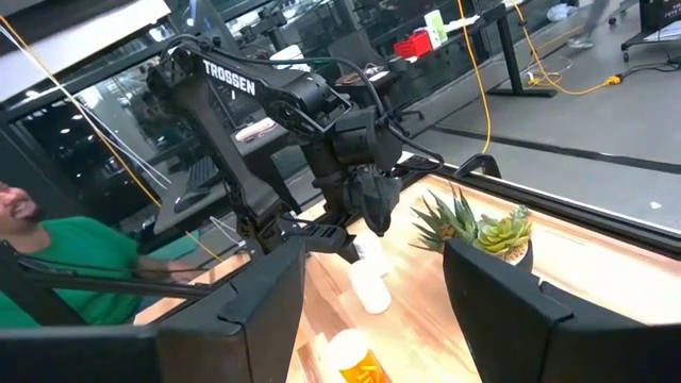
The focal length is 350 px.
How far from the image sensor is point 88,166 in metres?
3.176

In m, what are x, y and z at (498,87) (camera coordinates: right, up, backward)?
(1.469, 1.006, -3.341)

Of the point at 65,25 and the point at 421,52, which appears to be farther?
the point at 65,25

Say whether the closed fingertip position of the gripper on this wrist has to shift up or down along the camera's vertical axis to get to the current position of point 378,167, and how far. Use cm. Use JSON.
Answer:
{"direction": "up", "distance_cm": 4.7}

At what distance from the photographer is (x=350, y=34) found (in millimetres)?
3349

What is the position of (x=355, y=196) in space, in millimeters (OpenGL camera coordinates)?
(11, -7, -466)

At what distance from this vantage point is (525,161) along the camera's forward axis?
7.233ft

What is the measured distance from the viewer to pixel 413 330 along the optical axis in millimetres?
433

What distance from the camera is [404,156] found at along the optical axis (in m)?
0.879

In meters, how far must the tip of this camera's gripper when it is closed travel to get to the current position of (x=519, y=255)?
0.330

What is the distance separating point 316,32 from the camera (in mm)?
3379

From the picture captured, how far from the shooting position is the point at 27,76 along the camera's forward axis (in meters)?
2.781

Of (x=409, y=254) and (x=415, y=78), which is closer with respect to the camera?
(x=409, y=254)

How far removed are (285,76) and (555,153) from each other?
2.170 meters

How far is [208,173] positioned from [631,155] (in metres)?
2.099

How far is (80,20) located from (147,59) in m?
0.523

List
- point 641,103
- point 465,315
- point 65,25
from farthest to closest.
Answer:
point 65,25, point 641,103, point 465,315

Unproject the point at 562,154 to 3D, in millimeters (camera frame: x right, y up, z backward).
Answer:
(1309, 221, -2086)

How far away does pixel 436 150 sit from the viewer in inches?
114.63

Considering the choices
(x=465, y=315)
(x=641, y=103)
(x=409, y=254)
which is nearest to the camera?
(x=465, y=315)

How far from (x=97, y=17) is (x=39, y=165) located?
1.371 m

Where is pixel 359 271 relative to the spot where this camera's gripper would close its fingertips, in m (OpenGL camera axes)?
(0.005, -0.090, -0.353)

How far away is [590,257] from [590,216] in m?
0.067

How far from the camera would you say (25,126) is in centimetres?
295.5

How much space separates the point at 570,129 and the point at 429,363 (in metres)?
2.432

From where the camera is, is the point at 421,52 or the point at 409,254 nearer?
the point at 409,254

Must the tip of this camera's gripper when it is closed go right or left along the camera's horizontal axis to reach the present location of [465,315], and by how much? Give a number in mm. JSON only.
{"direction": "right", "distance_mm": 20}
